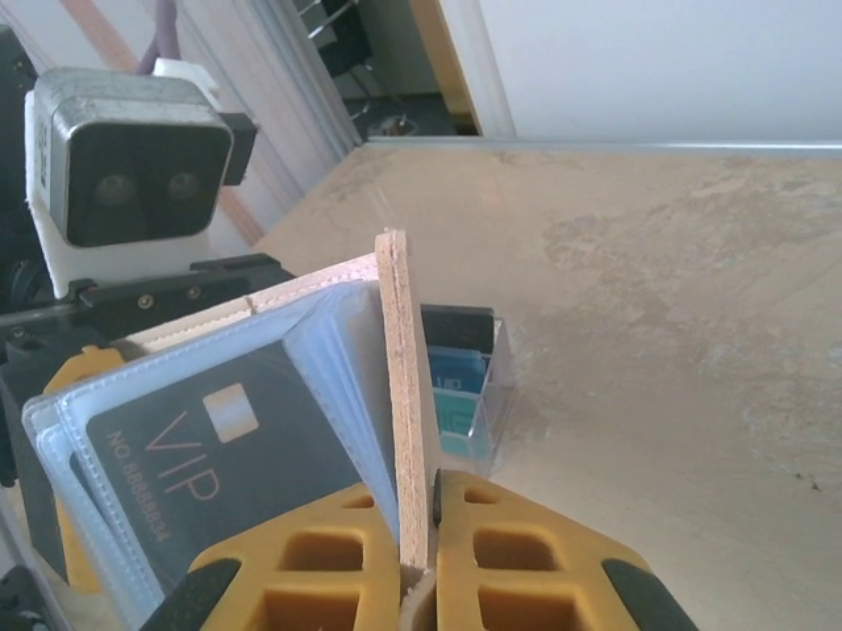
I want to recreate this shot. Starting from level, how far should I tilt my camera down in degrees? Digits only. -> 41
